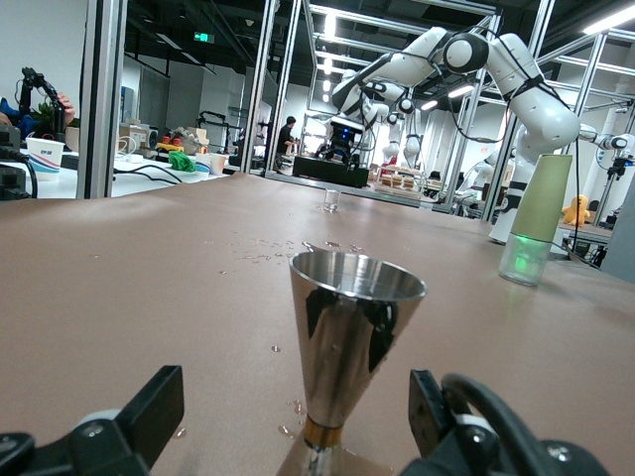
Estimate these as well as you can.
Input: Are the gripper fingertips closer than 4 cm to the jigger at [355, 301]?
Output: no
